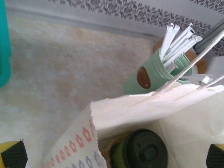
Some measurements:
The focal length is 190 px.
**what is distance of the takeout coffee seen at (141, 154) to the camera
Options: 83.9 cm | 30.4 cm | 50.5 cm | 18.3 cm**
30.4 cm

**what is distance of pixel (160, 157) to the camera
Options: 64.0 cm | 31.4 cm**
31.4 cm

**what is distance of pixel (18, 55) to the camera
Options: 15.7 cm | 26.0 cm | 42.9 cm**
42.9 cm

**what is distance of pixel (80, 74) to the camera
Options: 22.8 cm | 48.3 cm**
48.3 cm

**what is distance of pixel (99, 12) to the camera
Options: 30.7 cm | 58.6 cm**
58.6 cm

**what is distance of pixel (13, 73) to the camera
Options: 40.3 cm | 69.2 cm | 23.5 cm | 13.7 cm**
40.3 cm

